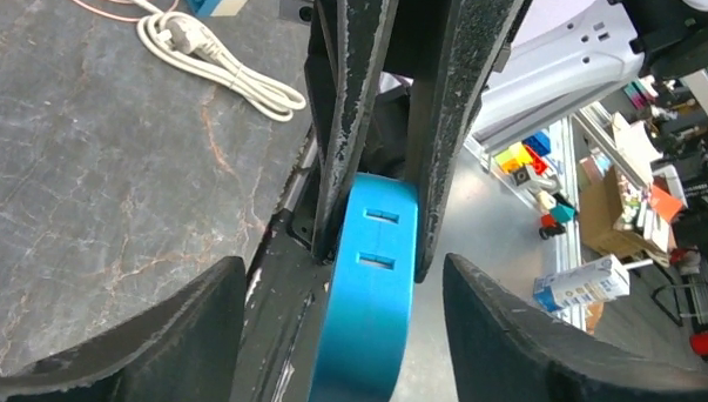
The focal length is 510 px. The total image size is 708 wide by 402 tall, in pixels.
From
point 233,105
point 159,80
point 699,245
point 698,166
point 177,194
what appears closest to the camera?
point 177,194

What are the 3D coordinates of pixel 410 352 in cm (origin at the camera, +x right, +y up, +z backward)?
(6.3, -16.9, -56.8)

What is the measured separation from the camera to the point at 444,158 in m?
0.123

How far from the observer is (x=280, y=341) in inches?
18.33

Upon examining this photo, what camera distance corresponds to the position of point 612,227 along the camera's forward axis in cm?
282.1

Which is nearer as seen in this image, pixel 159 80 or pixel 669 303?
pixel 159 80

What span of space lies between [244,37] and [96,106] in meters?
0.215

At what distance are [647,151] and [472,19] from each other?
147.0cm

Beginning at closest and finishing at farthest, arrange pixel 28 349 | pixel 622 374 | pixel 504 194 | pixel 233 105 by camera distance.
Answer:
pixel 622 374 → pixel 28 349 → pixel 233 105 → pixel 504 194

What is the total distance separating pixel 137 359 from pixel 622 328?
334.9 centimetres

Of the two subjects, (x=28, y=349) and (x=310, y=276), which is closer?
(x=28, y=349)

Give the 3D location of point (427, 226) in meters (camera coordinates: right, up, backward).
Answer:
(0.018, -0.006, -0.128)

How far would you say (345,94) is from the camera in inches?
4.80

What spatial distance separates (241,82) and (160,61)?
3.28 inches

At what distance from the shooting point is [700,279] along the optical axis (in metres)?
3.637

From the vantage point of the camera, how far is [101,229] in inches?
15.66

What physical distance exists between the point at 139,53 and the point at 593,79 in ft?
1.378

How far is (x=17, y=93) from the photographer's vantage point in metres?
0.395

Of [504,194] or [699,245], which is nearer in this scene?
[504,194]

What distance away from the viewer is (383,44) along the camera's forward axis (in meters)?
0.118

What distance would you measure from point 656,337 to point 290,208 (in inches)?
135.72

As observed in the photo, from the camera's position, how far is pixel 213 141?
505 mm

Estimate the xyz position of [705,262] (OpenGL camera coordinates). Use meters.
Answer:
(2.457, -0.432, -3.551)
